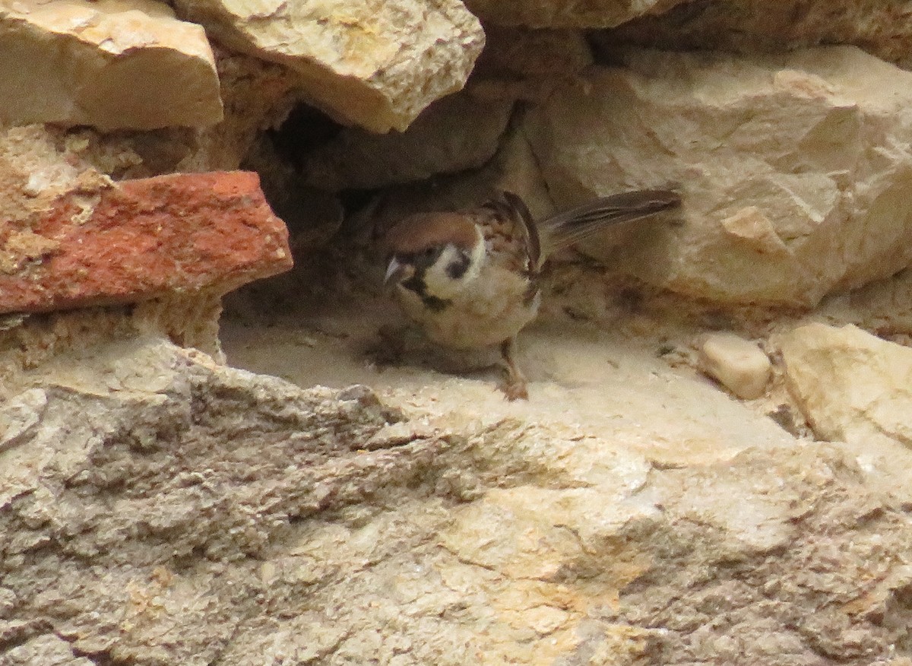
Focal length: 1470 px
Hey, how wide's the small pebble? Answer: 19 millimetres.
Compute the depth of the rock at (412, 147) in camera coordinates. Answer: 599 millimetres.
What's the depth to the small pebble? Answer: 538 millimetres.
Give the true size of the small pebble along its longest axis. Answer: 29 millimetres.
